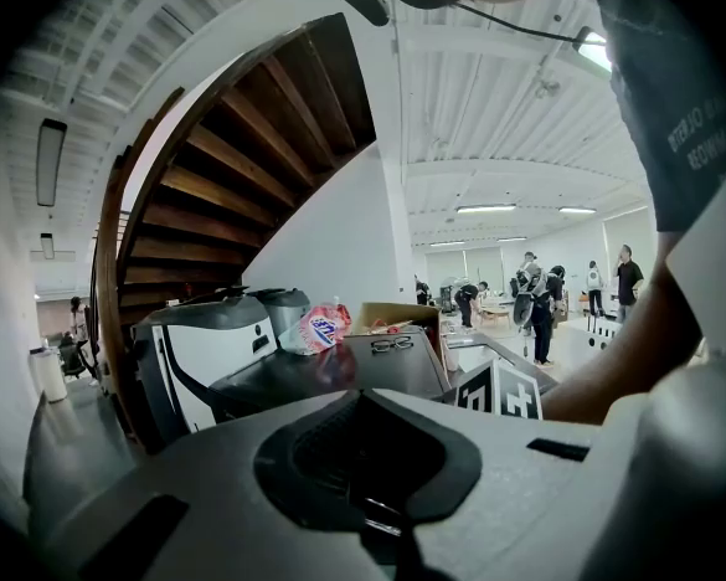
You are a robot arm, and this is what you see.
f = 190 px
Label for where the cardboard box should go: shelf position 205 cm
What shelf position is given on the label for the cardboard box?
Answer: The label gives a shelf position of 205 cm.
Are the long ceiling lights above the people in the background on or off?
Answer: The ceiling lights above the people are on.
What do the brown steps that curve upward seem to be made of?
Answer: They seem to be made of wood.
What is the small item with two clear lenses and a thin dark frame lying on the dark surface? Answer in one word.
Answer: Glasses
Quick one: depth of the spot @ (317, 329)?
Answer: 0.65 metres.
